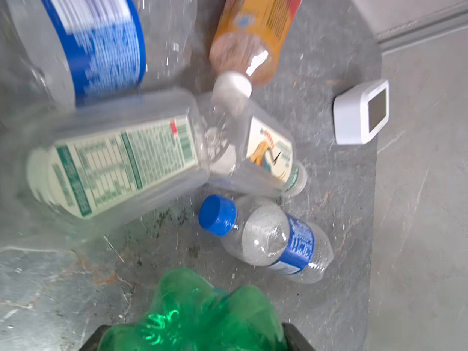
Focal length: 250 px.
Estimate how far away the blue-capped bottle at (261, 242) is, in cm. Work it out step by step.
Real span ≈ 5.3 cm
Edge pixels: (250, 264), (280, 208)
Span in pixels = √((280 − 250)² + (264 − 208)²) = 64 px
Depth = focal length × real span / span in pixels = 250 × 5.3 / 64 = 20.7 cm
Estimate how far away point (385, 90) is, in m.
0.440
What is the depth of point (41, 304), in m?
0.151
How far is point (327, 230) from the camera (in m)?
0.420
